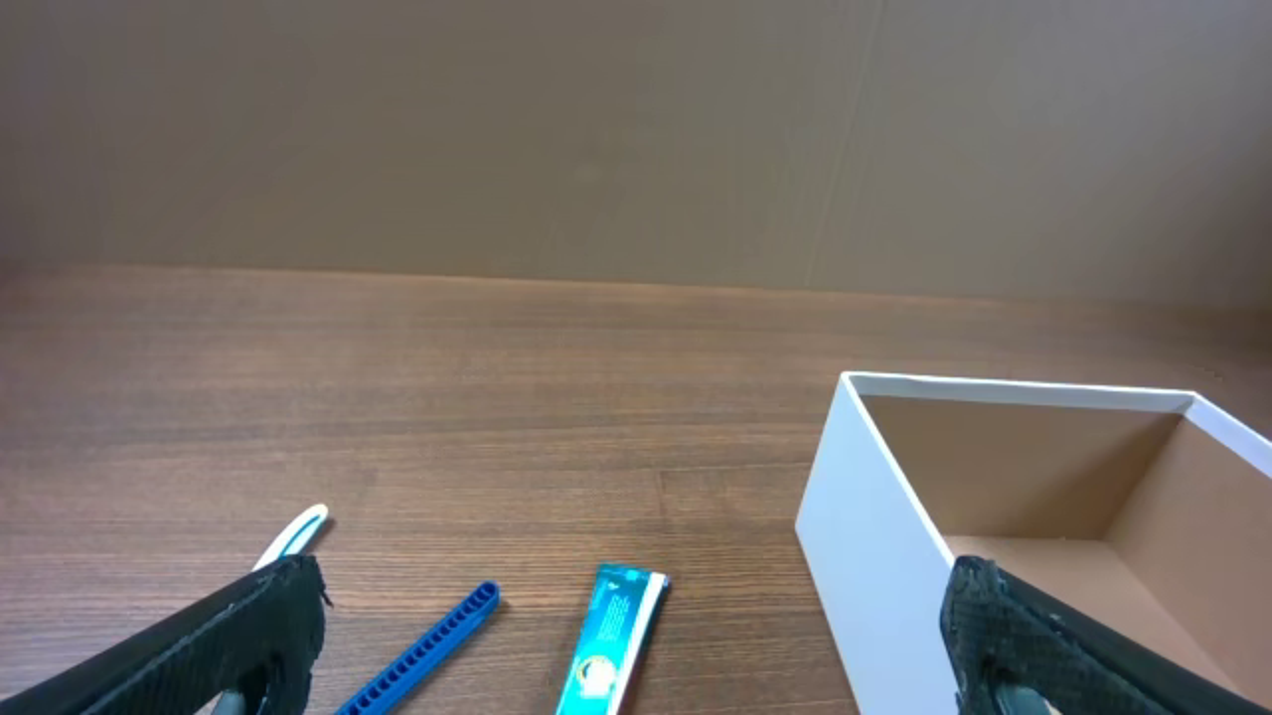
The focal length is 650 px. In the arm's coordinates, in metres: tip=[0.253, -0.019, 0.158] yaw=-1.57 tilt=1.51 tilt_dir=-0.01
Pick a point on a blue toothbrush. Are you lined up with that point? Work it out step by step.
Blue toothbrush: at (458, 626)
Spot straight below the gripper: below the picture
Error right in the picture ≈ -0.059 m
Error up in the picture ≈ 0.114 m
Picture right, in the arm's axes = (cos(yaw), sin(yaw)) = (cos(-1.57), sin(-1.57)) = (0.001, -1.000)
Picture up, in the arm's axes = (-sin(yaw), cos(yaw)) = (1.000, 0.001)
Move = error right × picture right + error up × picture up = -0.059 × (0.001, -1.000) + 0.114 × (1.000, 0.001) = (0.114, 0.059) m
Goal = tip + move = (0.253, -0.019) + (0.114, 0.059) = (0.367, 0.040) m
Distance to move = √(0.114² + 0.059²) = 0.128 m
Lined up (within 0.02 m)? 0.128 ≥ 0.02, so no
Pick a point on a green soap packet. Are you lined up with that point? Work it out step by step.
Green soap packet: at (629, 588)
Spot straight below the gripper: below the picture
Error right in the picture ≈ 0.013 m
Error up in the picture ≈ 0.141 m
Picture right, in the arm's axes = (cos(yaw), sin(yaw)) = (cos(-1.57), sin(-1.57)) = (0.001, -1.000)
Picture up, in the arm's axes = (-sin(yaw), cos(yaw)) = (1.000, 0.001)
Move = error right × picture right + error up × picture up = 0.013 × (0.001, -1.000) + 0.141 × (1.000, 0.001) = (0.141, -0.013) m
Goal = tip + move = (0.253, -0.019) + (0.141, -0.013) = (0.394, -0.032) m
Distance to move = √(0.141² + (-0.013)²) = 0.142 m
Lined up (within 0.02 m)? 0.142 ≥ 0.02, so no
